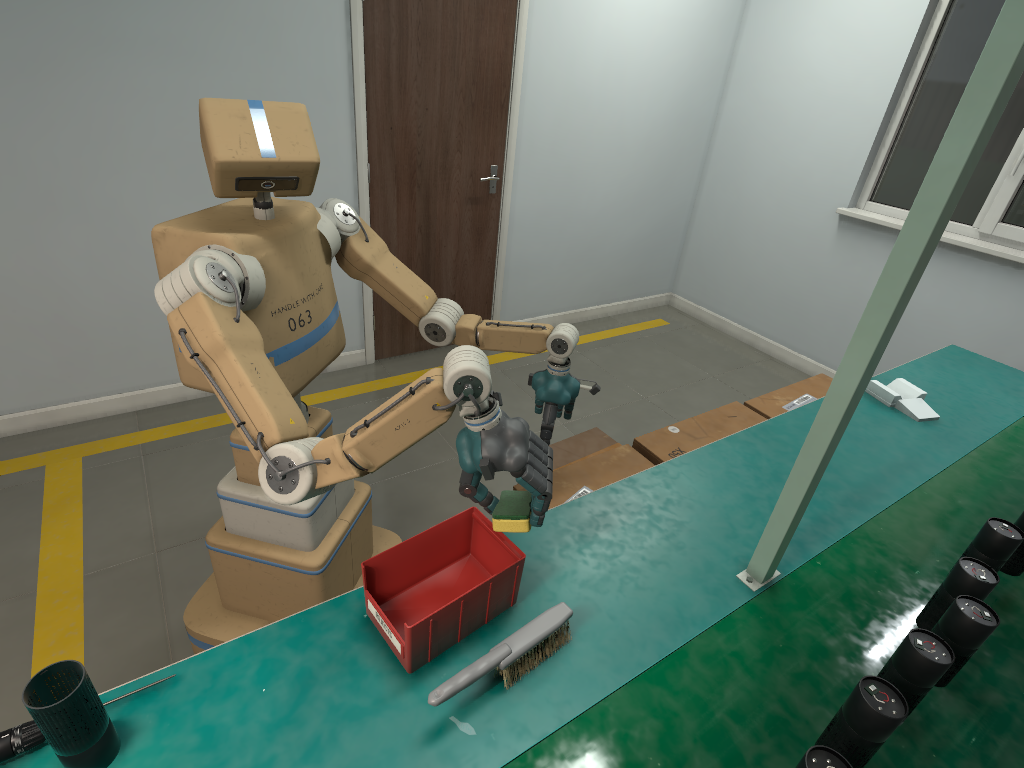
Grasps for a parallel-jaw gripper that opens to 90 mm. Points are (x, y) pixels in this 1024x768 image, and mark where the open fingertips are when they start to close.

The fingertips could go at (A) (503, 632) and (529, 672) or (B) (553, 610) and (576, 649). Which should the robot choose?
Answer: A

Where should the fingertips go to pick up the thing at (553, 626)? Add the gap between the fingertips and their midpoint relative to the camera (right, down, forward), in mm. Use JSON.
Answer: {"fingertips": [[512, 630], [517, 675]], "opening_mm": 78, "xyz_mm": [5, 430, 885]}

